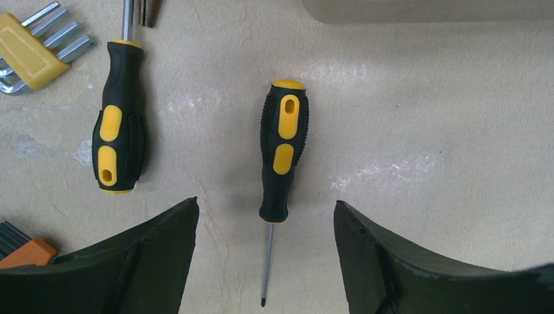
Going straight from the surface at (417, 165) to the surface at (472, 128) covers 4.0 centimetres.
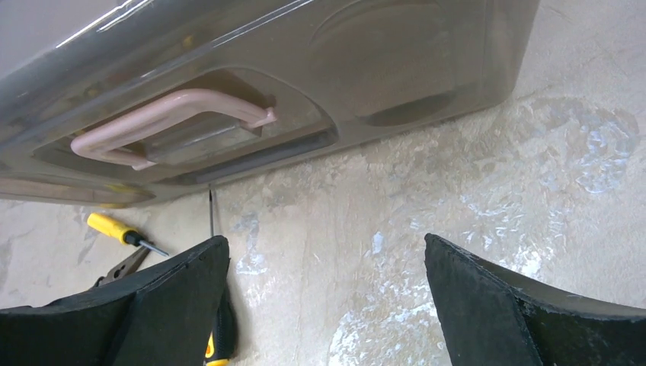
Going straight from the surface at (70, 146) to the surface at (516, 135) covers 28.9 centimetres.
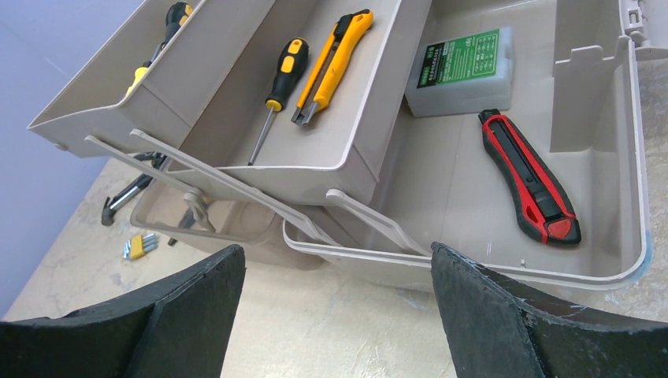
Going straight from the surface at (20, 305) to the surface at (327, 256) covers 69.1 centimetres.
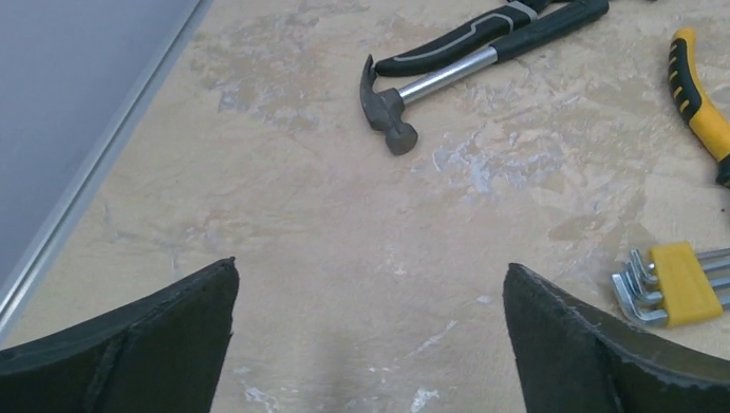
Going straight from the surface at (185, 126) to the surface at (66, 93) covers 9.9 centimetres.
